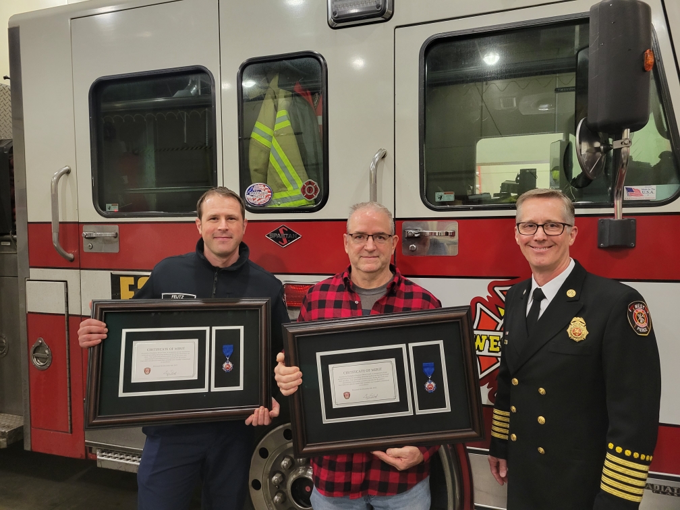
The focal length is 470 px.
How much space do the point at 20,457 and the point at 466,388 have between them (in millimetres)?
4229

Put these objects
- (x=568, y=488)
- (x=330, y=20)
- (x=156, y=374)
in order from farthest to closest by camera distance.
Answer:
(x=330, y=20) → (x=156, y=374) → (x=568, y=488)

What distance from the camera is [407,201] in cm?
223

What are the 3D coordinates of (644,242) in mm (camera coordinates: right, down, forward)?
(1237, -51, 1907)

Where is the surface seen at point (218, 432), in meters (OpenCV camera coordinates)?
(-0.53, 0.77, 2.05)

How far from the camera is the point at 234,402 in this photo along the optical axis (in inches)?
75.9

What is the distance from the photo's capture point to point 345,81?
2.30 metres

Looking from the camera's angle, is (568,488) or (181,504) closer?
(568,488)

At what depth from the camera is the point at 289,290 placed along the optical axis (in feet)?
7.95

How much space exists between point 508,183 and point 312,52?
1.16m

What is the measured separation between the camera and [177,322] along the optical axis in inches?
76.5

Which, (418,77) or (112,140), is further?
(112,140)

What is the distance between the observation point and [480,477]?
2176mm

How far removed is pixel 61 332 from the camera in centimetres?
288

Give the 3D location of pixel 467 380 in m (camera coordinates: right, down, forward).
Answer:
(0.45, 0.44, 1.65)

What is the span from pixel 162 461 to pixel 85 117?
2.04m

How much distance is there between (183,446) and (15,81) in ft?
8.28

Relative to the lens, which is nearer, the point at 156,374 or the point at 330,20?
the point at 156,374

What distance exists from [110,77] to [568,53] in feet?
8.04

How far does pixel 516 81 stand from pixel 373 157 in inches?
28.8

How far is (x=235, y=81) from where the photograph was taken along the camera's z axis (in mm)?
2502

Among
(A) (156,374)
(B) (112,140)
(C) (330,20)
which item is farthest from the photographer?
(B) (112,140)

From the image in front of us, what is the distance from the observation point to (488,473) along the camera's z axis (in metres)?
2.16
